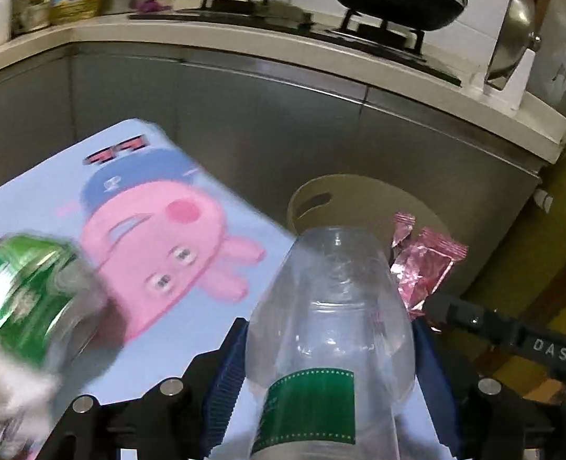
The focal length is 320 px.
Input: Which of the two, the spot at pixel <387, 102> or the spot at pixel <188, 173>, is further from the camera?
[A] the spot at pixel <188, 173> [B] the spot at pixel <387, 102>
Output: B
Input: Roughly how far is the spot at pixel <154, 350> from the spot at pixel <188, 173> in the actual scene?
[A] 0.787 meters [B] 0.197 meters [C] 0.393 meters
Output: B
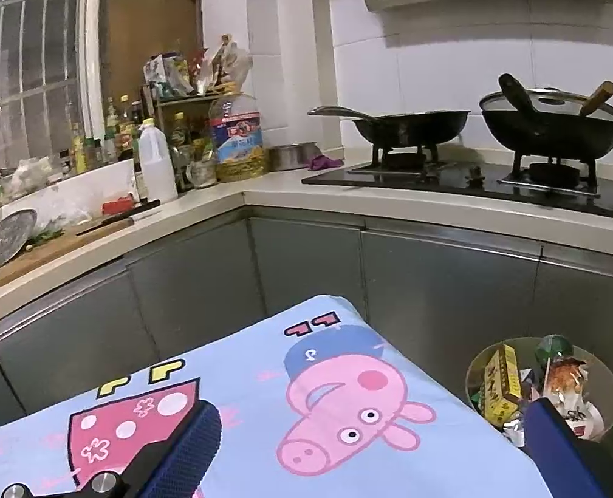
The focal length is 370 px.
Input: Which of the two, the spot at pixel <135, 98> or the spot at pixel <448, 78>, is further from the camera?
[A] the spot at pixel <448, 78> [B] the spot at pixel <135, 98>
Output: B
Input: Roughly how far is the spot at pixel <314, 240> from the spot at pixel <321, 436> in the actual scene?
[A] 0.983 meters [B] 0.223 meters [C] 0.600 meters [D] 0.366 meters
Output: C
